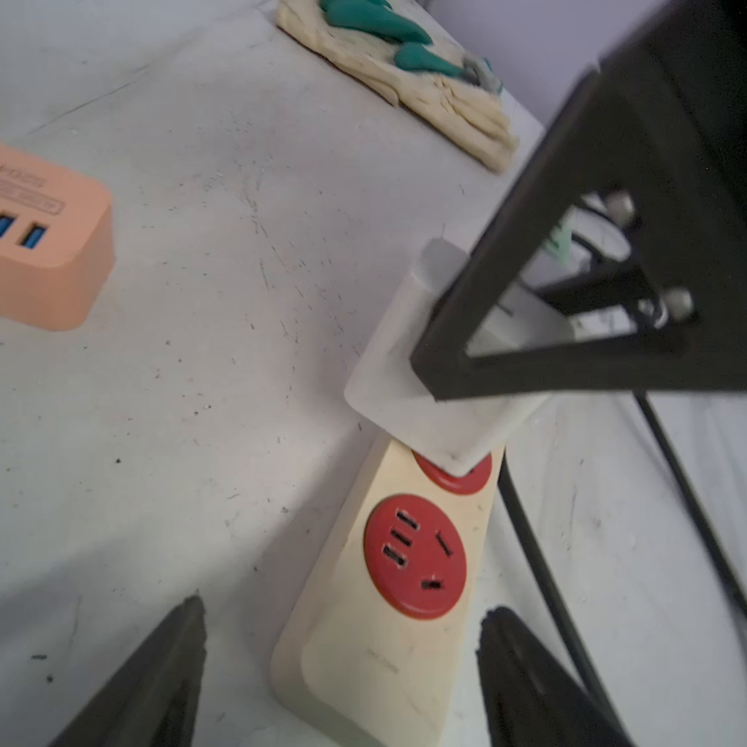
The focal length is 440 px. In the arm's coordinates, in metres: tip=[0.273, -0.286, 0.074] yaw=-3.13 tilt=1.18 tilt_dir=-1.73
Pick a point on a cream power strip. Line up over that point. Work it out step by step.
Cream power strip: pixel (365, 655)
Going straight down, the gripper lands at: (307, 655)
Error right in the picture: about 0.016 m
Error up in the picture: about 0.001 m
Picture right, in the arm's axes = (cos(yaw), sin(yaw)) = (cos(-3.13), sin(-3.13)) = (-1.000, -0.012)
Picture up, in the arm's axes = (-sin(yaw), cos(yaw)) = (0.012, -1.000)
Move = error right * picture right + error up * picture up = 0.016 * (-1.000, -0.012) + 0.001 * (0.012, -1.000) = (-0.016, -0.001) m
Goal = tip + move = (0.273, -0.286) + (-0.016, -0.001) = (0.257, -0.287) m
Distance to move = sqrt((-0.016)^2 + (-0.001)^2) = 0.016 m
Lined up before moving (within 0.02 m)? 0.016 < 0.02, so yes
